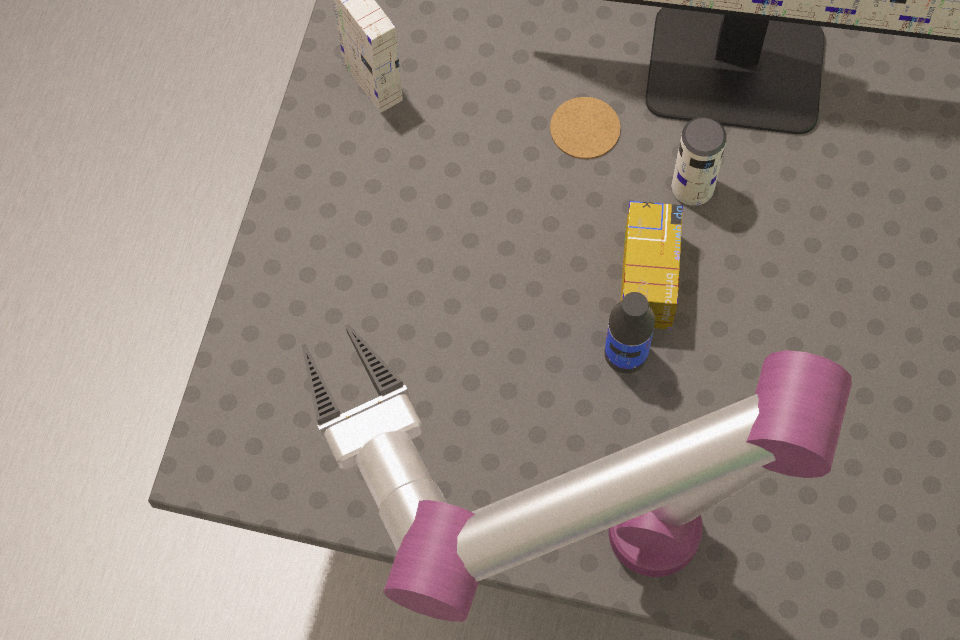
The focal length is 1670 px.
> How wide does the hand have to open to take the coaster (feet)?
0.3 feet.
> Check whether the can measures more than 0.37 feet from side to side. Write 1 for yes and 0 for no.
0
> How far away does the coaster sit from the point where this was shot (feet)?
7.0 feet.
